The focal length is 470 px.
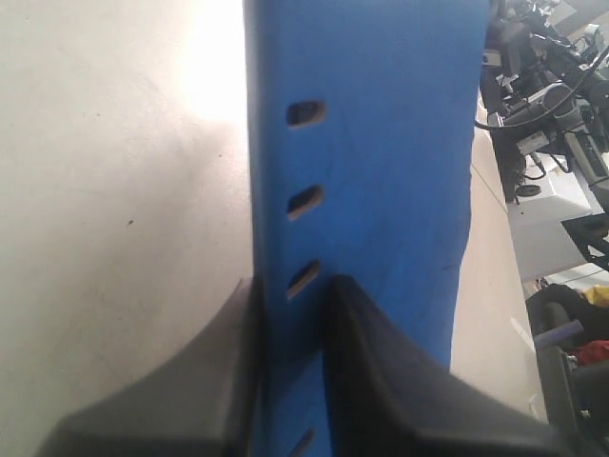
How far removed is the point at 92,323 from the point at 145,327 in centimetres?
2.0

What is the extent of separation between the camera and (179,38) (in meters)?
0.294

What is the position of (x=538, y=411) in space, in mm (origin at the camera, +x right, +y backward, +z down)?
(211, -424, 183)

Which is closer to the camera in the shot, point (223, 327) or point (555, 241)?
point (223, 327)

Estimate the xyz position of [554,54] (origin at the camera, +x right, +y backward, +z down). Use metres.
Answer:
(0.504, -0.947, -0.305)

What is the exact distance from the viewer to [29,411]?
14.0 cm

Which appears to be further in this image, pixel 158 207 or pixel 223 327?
pixel 158 207

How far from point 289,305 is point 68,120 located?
14.5 centimetres

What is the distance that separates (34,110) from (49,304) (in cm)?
8.2

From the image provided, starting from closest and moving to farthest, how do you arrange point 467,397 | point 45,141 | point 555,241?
1. point 467,397
2. point 45,141
3. point 555,241

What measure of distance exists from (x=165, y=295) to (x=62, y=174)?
63 millimetres

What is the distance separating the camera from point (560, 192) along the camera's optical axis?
1070mm

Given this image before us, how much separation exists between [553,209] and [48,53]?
111.6cm

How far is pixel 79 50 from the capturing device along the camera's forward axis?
227 mm

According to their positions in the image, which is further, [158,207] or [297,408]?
[158,207]

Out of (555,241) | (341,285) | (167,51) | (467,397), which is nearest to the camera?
(467,397)

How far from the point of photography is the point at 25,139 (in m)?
0.183

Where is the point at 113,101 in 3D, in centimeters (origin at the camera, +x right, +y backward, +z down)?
(-9.1, -22.7, -5.1)

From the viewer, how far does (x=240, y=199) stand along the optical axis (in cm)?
26.0

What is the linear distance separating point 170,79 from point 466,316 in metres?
0.308

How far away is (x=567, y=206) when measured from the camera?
1072 mm

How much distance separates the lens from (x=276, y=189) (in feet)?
0.332

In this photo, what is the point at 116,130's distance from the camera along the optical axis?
0.219 metres
